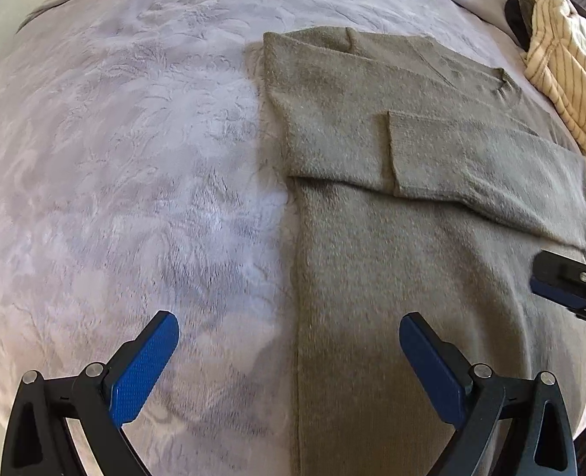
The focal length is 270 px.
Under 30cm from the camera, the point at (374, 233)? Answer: yep
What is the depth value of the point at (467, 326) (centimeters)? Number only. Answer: 17.0
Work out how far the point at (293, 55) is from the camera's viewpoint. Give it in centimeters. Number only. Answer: 21.3
